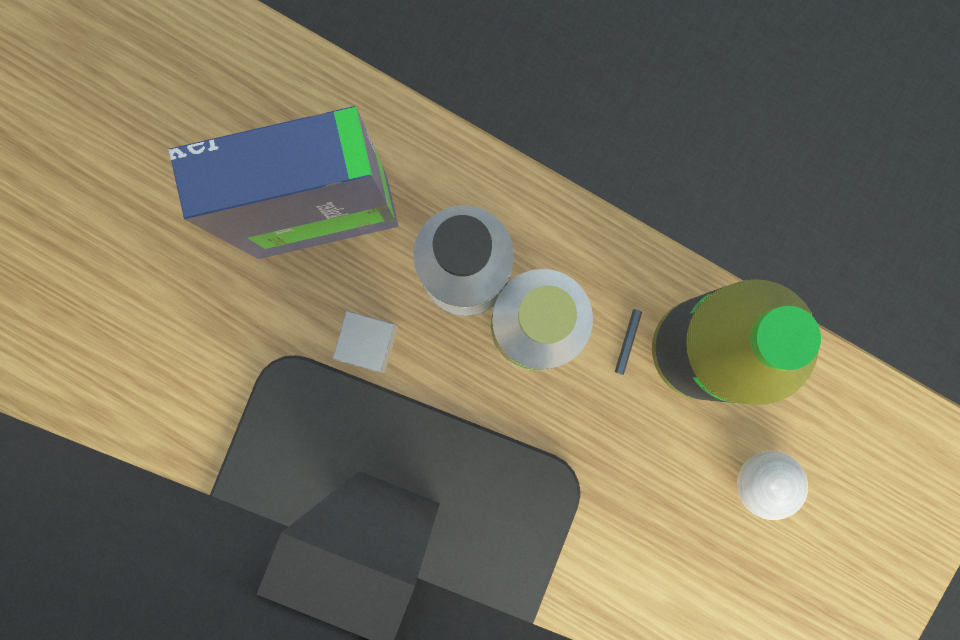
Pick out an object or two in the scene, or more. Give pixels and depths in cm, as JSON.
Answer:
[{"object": "bottle", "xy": [463, 259], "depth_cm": 54.0}]

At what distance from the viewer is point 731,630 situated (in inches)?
26.98

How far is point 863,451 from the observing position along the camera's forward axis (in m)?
0.692

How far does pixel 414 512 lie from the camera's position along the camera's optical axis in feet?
1.959

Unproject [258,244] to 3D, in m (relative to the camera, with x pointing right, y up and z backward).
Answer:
(-0.132, 0.045, -0.641)

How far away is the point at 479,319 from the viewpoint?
2.282 ft

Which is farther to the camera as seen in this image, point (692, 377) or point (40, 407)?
point (40, 407)

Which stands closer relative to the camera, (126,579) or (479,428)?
(126,579)

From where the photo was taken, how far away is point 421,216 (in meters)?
0.699

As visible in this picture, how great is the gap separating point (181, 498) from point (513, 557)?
0.232 meters

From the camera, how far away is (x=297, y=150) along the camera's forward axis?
521 millimetres

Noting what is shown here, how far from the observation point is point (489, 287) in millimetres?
578

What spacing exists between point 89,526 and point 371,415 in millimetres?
277

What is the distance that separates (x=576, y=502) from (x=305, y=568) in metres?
0.299

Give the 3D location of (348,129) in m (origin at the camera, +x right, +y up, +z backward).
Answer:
(-0.064, 0.092, -0.522)

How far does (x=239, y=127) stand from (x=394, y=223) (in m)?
0.123

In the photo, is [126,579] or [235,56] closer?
[126,579]

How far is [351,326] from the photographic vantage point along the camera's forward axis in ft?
2.178
